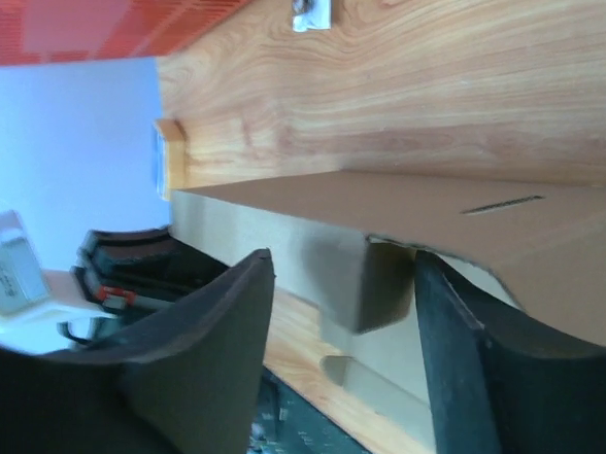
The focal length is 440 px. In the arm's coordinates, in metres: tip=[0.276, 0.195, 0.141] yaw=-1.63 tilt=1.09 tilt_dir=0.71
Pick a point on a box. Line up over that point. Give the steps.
Box: pixel (598, 256)
Where the gripper would land: (326, 260)
Gap right in the picture: about 0.065 m
Gap up in the picture: about 0.008 m
Picture right, in the arm's axes = (cos(yaw), sin(yaw)) = (cos(-1.63), sin(-1.63)) = (-0.059, -0.998)
Picture up, in the arm's axes = (-sin(yaw), cos(yaw)) = (0.998, -0.059)
Move = gap right * picture right + gap up * picture up = 0.065 * (-0.059, -0.998) + 0.008 * (0.998, -0.059) = (0.004, -0.065) m
Target = tip + move = (0.276, 0.195) + (0.004, -0.065) = (0.280, 0.130) m
Distance to move = sqrt(0.004^2 + (-0.065)^2) = 0.065 m
Lined up before the move (within 0.02 m)? 0.065 >= 0.02, so no
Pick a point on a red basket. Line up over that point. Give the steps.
Red basket: pixel (34, 13)
Where the gripper would land: (326, 260)
Gap right in the picture: about -0.328 m
Gap up in the picture: about 0.135 m
Picture right, in the arm's axes = (cos(yaw), sin(yaw)) = (cos(-1.63), sin(-1.63)) = (-0.059, -0.998)
Picture up, in the arm's axes = (-sin(yaw), cos(yaw)) = (0.998, -0.059)
Move = gap right * picture right + gap up * picture up = -0.328 * (-0.059, -0.998) + 0.135 * (0.998, -0.059) = (0.154, 0.319) m
Target = tip + move = (0.276, 0.195) + (0.154, 0.319) = (0.430, 0.514) m
Distance to move = sqrt(0.154^2 + 0.319^2) = 0.354 m
Lined up before the move (within 0.02 m)? 0.354 >= 0.02, so no
